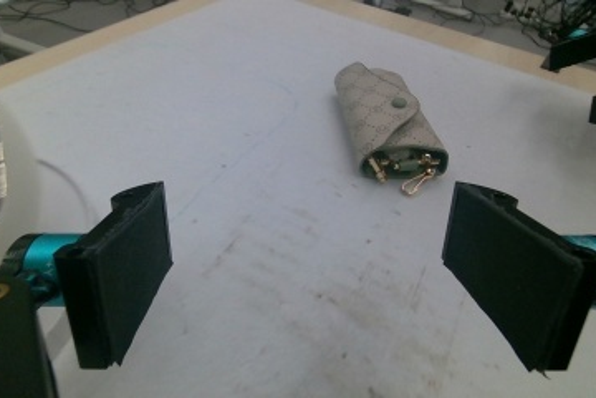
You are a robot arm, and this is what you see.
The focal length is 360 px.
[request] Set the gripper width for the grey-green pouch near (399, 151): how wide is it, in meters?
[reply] Approx. 0.052 m
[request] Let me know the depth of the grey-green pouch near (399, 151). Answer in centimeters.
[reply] Approx. 23.4 cm
